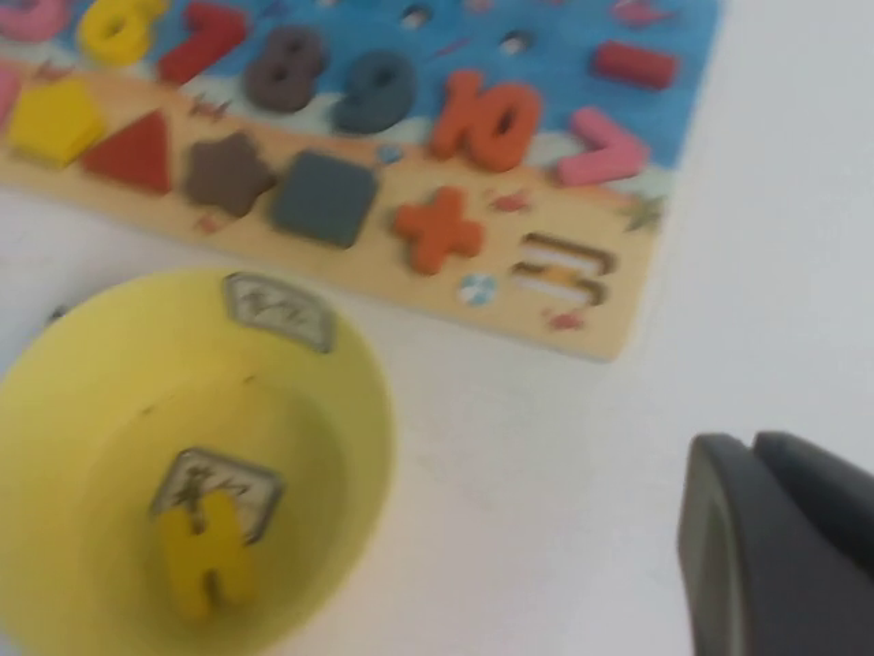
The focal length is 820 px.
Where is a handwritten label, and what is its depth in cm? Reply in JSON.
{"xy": [268, 304], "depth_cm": 25.7}
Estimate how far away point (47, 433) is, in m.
0.25
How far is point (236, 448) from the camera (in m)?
0.28
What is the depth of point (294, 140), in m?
0.33
